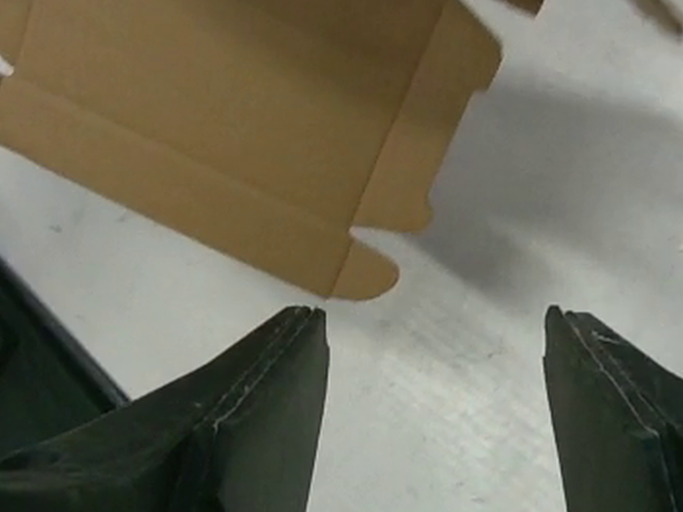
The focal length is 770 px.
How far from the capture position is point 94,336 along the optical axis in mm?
417

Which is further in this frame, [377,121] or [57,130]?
[57,130]

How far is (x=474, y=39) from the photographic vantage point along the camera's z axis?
213 mm

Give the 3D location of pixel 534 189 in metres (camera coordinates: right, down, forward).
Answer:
(0.076, -0.026, 0.292)

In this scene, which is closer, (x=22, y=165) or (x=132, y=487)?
(x=132, y=487)

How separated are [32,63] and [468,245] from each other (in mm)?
168

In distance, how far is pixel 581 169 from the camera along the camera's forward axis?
0.282 meters

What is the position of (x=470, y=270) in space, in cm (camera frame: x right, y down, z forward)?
(5.1, 0.6, 30.2)

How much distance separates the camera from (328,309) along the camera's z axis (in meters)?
0.338

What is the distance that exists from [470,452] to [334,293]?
0.092 m

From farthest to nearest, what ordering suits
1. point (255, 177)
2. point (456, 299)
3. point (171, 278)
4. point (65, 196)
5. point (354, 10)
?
point (65, 196)
point (171, 278)
point (456, 299)
point (255, 177)
point (354, 10)

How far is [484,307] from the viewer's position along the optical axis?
11.66 inches

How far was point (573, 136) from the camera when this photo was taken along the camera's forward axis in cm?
28.6

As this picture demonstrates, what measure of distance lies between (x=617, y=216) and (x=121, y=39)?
18.0 cm

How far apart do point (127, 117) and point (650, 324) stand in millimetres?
188

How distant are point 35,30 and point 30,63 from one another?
0.034ft

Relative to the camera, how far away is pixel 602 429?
98mm

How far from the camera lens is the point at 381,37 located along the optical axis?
21.9 centimetres

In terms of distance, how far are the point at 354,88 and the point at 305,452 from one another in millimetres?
125

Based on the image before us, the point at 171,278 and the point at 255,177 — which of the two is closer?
the point at 255,177

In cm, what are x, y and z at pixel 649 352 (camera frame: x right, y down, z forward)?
(10.7, 3.4, 25.8)

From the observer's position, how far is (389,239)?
326 millimetres

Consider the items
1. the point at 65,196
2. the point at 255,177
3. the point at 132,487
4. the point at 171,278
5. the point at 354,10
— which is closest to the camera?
the point at 132,487
